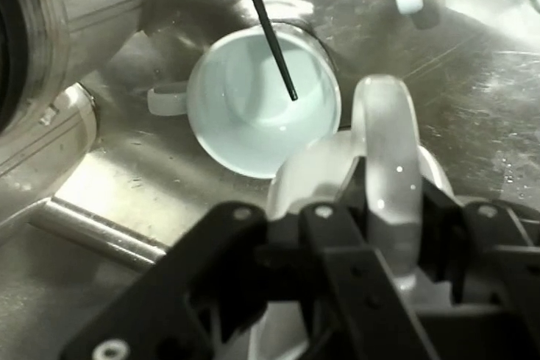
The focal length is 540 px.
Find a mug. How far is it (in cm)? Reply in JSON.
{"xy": [265, 101], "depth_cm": 36.1}
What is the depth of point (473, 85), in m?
0.35
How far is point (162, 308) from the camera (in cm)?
9.1
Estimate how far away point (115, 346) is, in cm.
8.3
